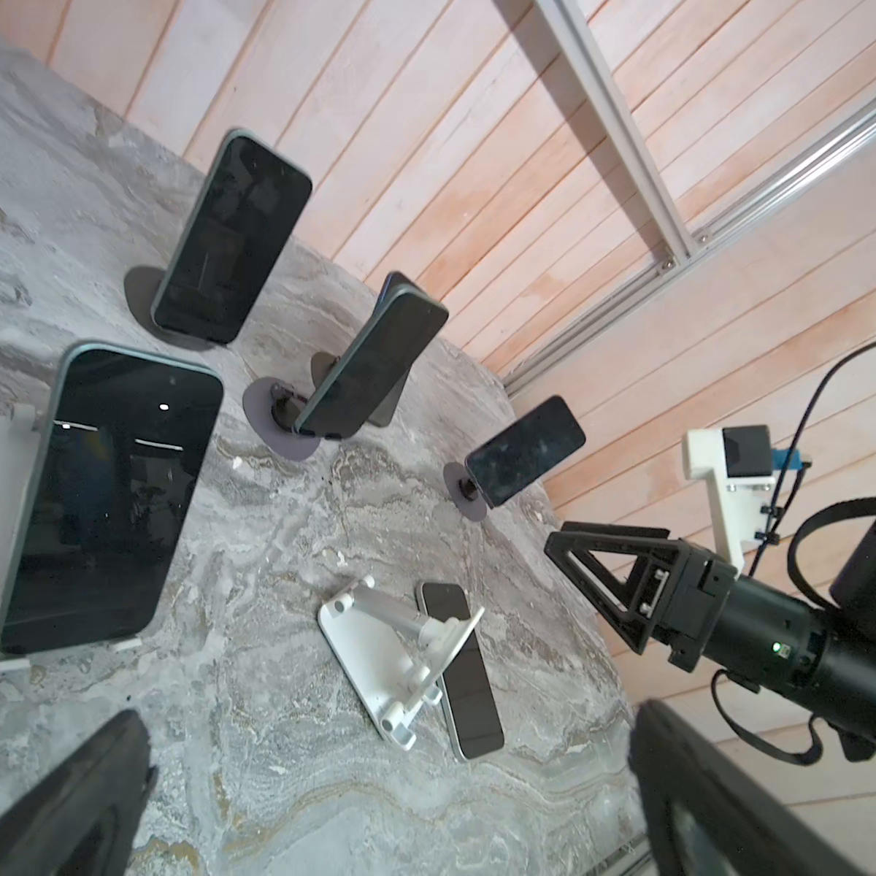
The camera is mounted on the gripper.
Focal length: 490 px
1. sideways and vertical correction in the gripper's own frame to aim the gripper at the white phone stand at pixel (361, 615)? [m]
It's 0.019 meters to the left and 0.206 meters down.
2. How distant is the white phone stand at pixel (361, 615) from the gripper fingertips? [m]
Distance from the fingertips to the white phone stand at pixel (361, 615): 0.321 meters.
